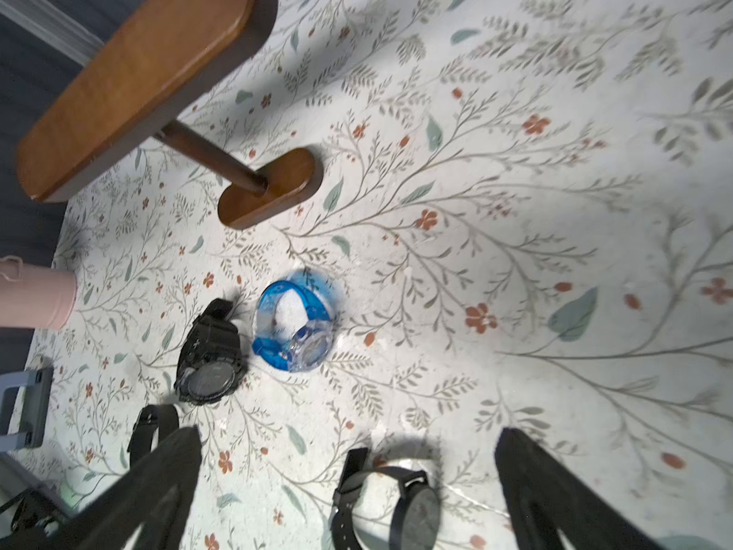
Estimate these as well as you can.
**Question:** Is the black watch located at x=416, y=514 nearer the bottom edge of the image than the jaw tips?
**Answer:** Yes.

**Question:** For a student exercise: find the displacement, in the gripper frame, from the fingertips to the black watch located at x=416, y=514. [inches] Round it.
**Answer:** right 1, down 4, forward 1

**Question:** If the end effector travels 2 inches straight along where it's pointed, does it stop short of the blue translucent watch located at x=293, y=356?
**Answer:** Yes.

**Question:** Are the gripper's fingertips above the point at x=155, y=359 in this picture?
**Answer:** No.

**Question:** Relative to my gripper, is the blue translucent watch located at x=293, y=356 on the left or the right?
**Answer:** left

